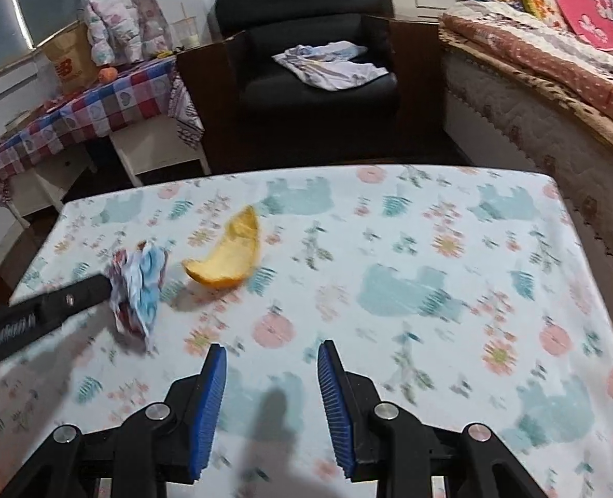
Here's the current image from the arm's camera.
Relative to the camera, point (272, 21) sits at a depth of 121 centimeters.
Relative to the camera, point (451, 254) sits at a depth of 20 centimeters.
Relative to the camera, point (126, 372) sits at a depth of 16 centimeters.
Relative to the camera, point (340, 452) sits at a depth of 7 centimeters.
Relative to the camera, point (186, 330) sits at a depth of 18 centimeters.
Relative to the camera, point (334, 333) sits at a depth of 17 centimeters.
